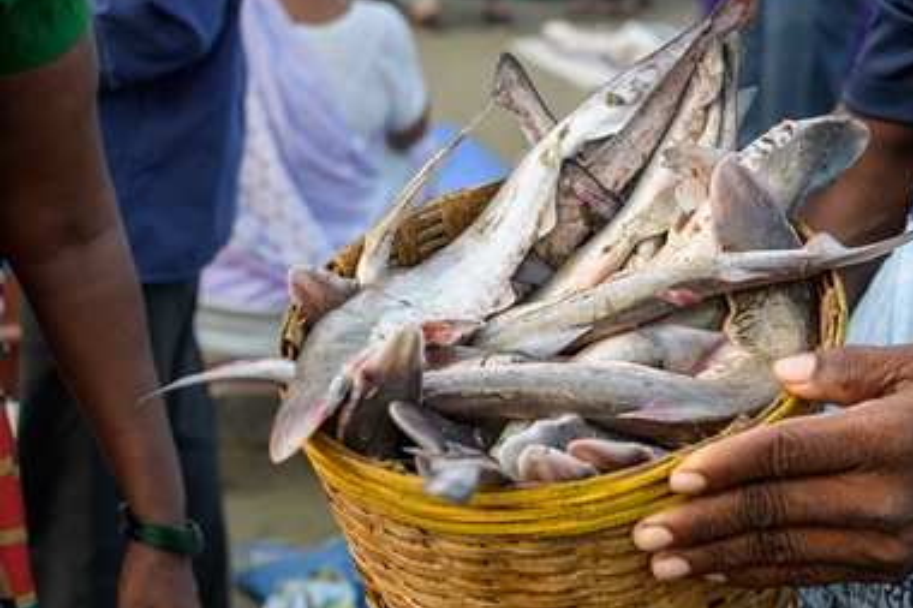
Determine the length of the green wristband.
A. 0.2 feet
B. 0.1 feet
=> A
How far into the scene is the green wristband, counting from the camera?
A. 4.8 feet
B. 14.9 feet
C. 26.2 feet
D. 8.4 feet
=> A
